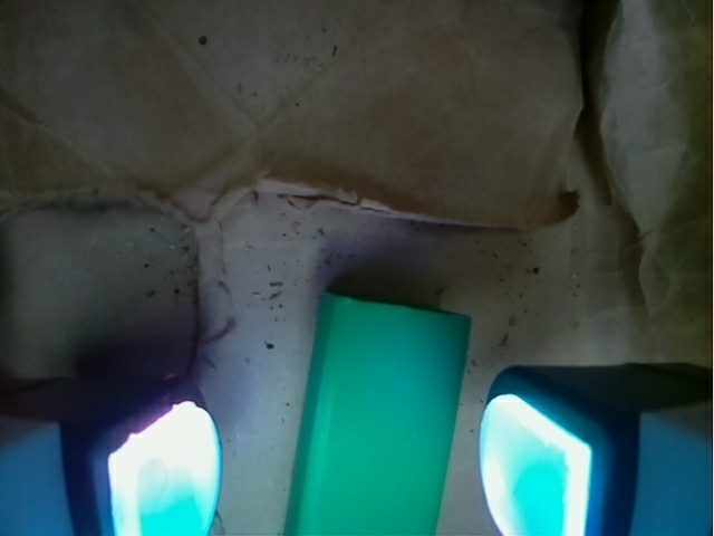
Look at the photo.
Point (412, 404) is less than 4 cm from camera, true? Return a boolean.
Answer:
false
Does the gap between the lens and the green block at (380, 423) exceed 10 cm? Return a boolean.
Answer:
false
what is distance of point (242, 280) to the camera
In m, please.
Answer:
The z-distance from the camera to point (242, 280) is 0.076 m.
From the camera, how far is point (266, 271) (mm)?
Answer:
The depth of point (266, 271) is 77 mm.
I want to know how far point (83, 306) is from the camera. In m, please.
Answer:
In camera coordinates, point (83, 306) has a depth of 0.070 m.
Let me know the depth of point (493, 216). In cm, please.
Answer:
Point (493, 216) is at a depth of 7.5 cm.
